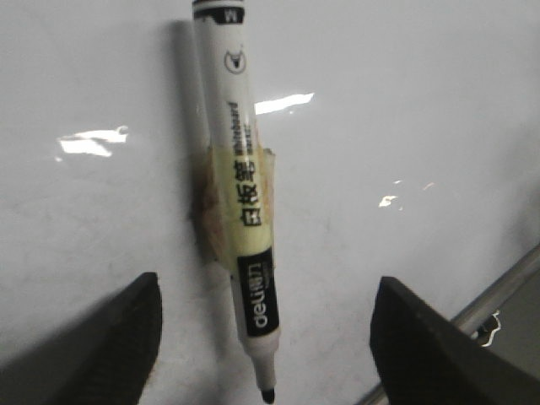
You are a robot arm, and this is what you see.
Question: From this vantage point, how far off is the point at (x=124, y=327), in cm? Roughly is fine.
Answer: 8

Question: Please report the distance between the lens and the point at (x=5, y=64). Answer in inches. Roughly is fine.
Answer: 4

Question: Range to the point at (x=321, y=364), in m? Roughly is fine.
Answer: 0.20

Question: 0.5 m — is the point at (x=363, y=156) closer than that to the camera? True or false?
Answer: true

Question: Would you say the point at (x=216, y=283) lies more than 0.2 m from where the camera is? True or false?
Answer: false

